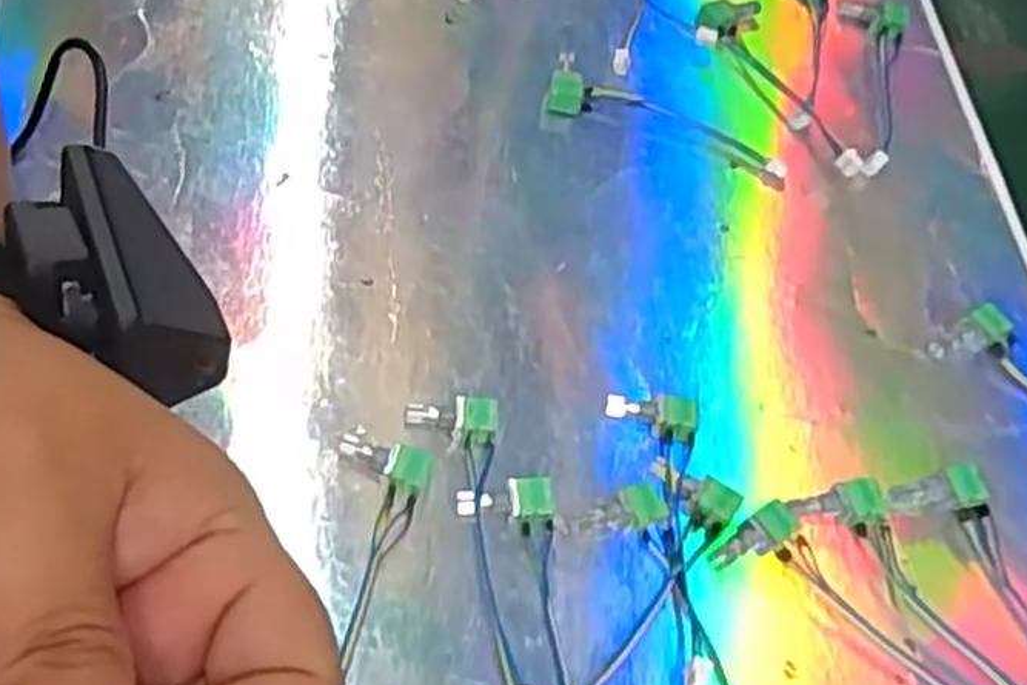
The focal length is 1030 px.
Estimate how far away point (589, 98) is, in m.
0.386
